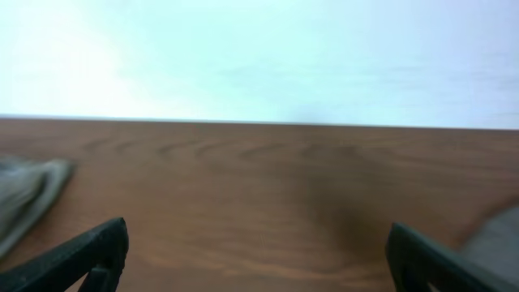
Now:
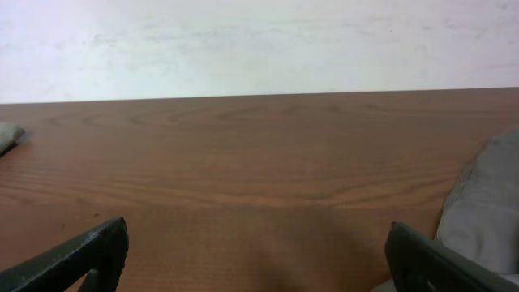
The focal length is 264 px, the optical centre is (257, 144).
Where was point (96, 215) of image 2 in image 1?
[151, 275]
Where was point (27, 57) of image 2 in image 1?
[56, 83]
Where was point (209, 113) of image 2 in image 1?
[232, 148]
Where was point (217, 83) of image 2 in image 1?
[239, 113]
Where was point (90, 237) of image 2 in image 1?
on the gripper
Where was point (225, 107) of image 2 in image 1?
[246, 140]
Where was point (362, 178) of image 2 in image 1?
[367, 251]
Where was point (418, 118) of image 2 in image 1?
[429, 172]
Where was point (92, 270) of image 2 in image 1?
on the gripper
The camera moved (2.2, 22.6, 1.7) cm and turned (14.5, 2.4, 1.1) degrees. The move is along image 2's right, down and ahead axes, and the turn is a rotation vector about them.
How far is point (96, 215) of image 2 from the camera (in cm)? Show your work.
In image 1: (151, 275)
Lens distortion: small
With the camera's turn undone = (151, 275) rotated by (-14.5, -2.4, -1.1) degrees = (120, 379)
Shift in y = 379 - 215 = 164 px
Pixels from centre = 379 - 144 = 235 px
Depth = (focal length * move down - pixels from centre * move ahead) / shift = (264 * 22.6 - 235 * 1.7) / 164 = (5966.4 - 399.5) / 164 = 5566.9 / 164 = 33.9 cm
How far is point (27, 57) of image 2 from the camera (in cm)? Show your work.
In image 1: (56, 83)
Lens distortion: small
With the camera's turn undone = (56, 83) rotated by (-14.5, -2.4, -1.1) degrees = (43, 154)
Shift in y = 154 - 57 = 97 px
Pixels from centre = 154 - 144 = 10 px
Depth = (focal length * move down - pixels from centre * move ahead) / shift = (264 * 22.6 - 10 * 1.7) / 97 = (5966.4 - 17) / 97 = 5949.4 / 97 = 61.3 cm
